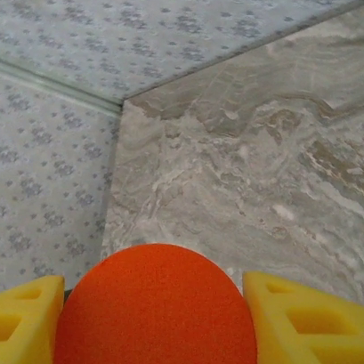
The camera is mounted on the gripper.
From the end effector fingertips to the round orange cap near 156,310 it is 1.3 cm.
